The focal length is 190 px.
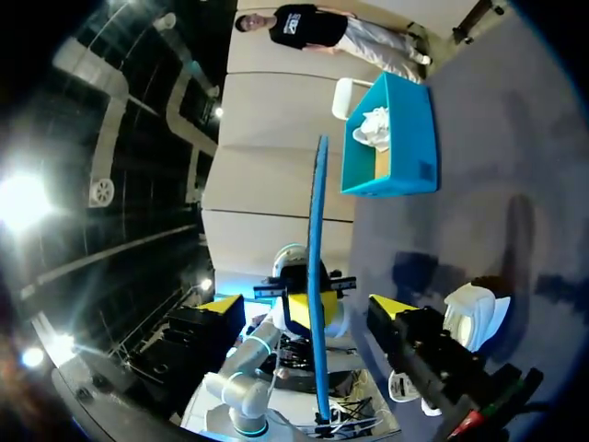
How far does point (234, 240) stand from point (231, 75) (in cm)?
171.5

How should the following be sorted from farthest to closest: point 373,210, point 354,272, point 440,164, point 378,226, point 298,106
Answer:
point 298,106, point 354,272, point 373,210, point 378,226, point 440,164

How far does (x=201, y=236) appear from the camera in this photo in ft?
17.064

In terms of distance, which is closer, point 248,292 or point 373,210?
point 373,210

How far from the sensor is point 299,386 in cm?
220.5

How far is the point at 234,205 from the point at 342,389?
10.011 ft

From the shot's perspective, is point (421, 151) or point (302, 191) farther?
point (302, 191)

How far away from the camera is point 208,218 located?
1.640m

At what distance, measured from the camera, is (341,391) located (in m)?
2.202

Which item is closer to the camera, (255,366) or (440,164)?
(440,164)

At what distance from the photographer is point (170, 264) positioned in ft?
13.686

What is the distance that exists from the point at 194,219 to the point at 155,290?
7.683 feet

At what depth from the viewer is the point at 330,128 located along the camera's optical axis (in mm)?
1735

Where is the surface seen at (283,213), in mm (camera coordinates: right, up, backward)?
(-203, 117, -1678)

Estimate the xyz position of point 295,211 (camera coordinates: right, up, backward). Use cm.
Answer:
(-9.9, 13.4, -169.5)

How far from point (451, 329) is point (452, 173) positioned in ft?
1.027

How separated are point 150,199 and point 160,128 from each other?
5.315 feet

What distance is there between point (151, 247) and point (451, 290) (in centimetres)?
513.2

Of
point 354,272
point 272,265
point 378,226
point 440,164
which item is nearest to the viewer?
point 440,164

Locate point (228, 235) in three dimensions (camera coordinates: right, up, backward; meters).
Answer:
(-0.753, -0.083, -1.753)

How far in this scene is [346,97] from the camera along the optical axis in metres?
1.528

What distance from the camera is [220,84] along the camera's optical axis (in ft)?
12.420

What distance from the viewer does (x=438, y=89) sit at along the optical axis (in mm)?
314
